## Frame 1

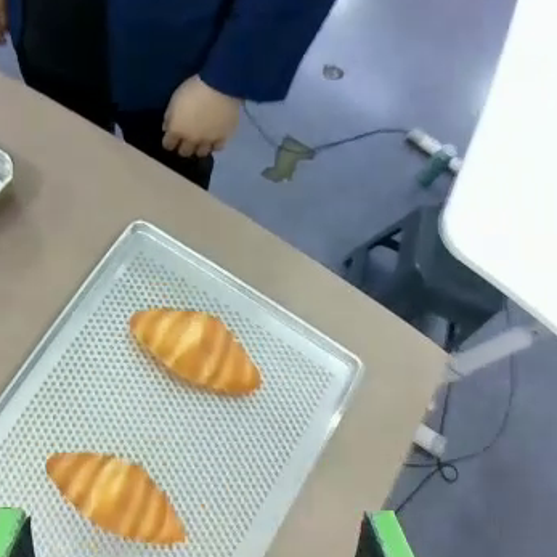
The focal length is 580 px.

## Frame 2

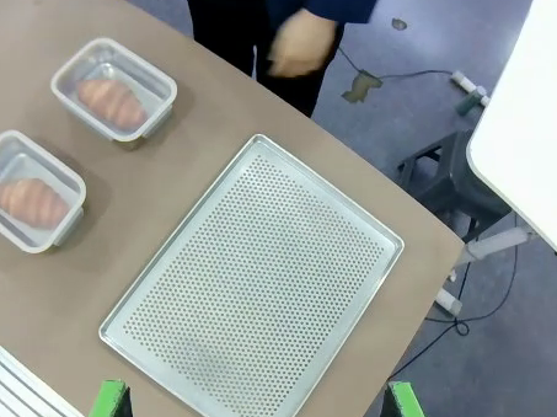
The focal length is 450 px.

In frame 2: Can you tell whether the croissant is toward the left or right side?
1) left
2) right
1)
